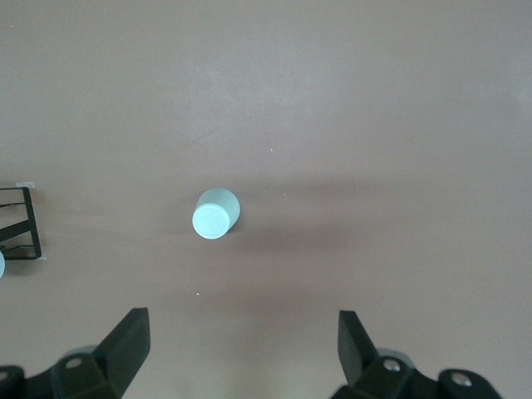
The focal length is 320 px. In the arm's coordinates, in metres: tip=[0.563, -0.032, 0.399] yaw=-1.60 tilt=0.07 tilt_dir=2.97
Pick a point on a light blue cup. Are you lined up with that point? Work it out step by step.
Light blue cup: at (217, 212)
Spot straight below the gripper: (261, 193)
Gap right in the image ≈ -0.065 m
Gap up in the image ≈ -0.015 m
Image right, in the arm's axes = (cos(yaw), sin(yaw)) = (cos(-1.60), sin(-1.60)) = (-0.029, -1.000)
Image up, in the arm's axes = (-sin(yaw), cos(yaw)) = (1.000, -0.029)
Move = gap right × image right + gap up × image up = -0.065 × (-0.029, -1.000) + (-0.015) × (1.000, -0.029) = (-0.013, 0.065) m
Goal = tip + move = (0.563, -0.032) + (-0.013, 0.065) = (0.550, 0.033) m
Distance to move = √((-0.013)² + 0.065²) = 0.066 m
Lined up (within 0.02 m)? 0.066 ≥ 0.02, so no
